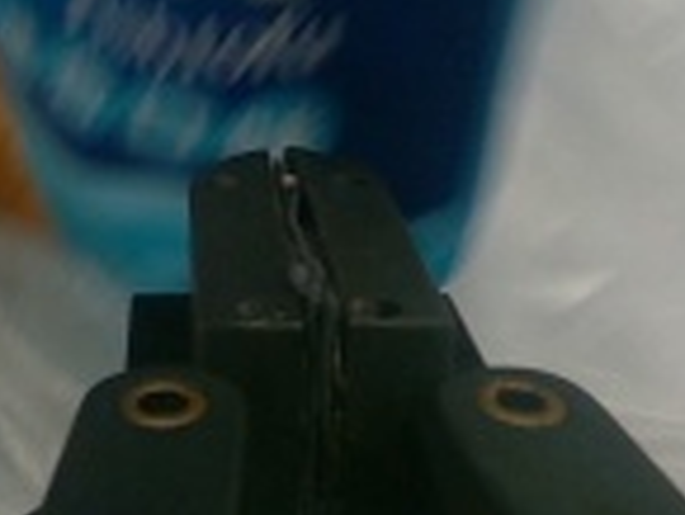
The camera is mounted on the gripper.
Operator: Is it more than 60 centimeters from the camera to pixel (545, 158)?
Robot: no
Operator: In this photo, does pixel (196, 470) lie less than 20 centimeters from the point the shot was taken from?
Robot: yes
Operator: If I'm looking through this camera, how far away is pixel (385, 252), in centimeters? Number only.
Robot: 9.0
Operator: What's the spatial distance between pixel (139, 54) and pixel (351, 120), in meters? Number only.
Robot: 0.030
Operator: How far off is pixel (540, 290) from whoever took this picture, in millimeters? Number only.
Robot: 244
